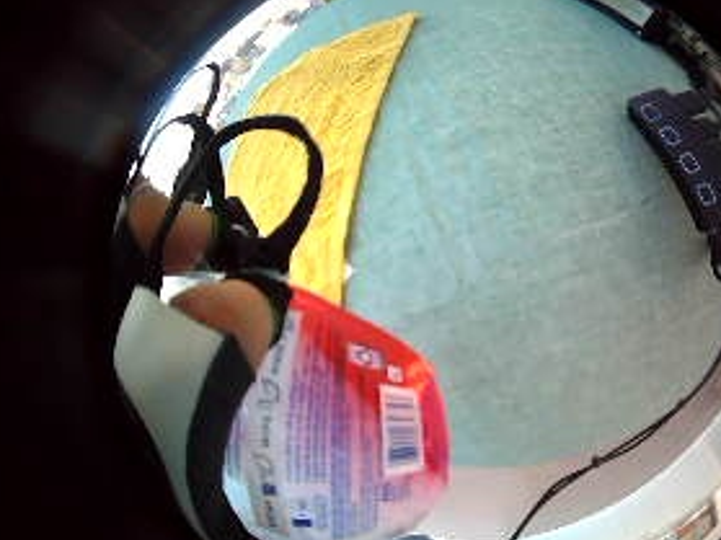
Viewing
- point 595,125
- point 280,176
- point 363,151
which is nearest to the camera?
point 595,125

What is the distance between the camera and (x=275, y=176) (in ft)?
0.625

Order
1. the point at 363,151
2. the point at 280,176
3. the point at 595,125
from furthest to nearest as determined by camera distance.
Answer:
1. the point at 280,176
2. the point at 363,151
3. the point at 595,125

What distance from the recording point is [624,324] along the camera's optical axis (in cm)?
4.8

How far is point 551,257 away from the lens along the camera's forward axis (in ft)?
0.255

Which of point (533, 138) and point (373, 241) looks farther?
point (373, 241)

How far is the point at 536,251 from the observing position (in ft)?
0.272

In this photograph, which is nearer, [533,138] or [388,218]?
[533,138]

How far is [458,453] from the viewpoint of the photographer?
13.4cm

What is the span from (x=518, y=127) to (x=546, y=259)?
0.078 meters

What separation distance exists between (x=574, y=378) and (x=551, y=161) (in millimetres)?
139

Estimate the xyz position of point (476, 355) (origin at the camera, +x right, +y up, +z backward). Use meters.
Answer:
(0.069, -0.055, -0.111)

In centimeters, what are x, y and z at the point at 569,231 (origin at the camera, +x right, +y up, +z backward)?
(10.3, 2.3, -6.9)

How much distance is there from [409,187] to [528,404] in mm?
170

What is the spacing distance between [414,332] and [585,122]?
171mm

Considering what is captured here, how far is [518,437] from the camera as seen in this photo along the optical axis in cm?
9.8

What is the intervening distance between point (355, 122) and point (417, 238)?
0.328ft

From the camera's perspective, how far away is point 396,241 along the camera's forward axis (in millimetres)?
131

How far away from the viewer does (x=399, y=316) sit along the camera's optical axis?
138 mm

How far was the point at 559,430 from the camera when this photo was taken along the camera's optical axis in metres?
0.076

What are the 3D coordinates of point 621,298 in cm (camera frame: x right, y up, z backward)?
(13.8, -1.4, -5.0)

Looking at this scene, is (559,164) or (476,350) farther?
(476,350)

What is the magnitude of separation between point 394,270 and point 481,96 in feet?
0.409
